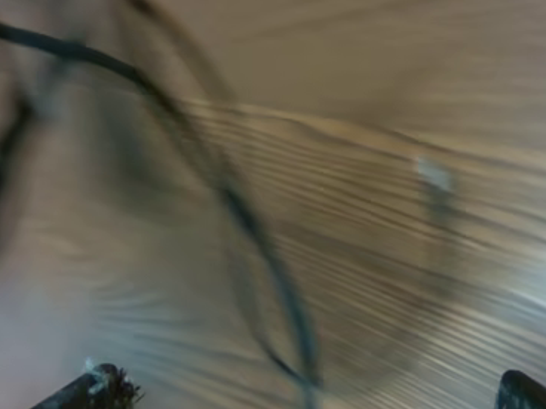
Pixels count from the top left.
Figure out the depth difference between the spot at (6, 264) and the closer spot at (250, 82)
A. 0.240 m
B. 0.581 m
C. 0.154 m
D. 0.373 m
A. 0.240 m
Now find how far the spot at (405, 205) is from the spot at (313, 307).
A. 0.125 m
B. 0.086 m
B. 0.086 m
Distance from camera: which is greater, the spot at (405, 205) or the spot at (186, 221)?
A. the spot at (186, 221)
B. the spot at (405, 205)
A. the spot at (186, 221)
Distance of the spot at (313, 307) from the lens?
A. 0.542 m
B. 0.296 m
B. 0.296 m
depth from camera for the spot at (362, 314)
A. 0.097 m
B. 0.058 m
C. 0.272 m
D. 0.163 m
C. 0.272 m
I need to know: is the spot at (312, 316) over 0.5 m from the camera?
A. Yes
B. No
B. No
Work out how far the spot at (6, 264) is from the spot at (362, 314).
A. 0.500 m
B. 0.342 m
A. 0.500 m
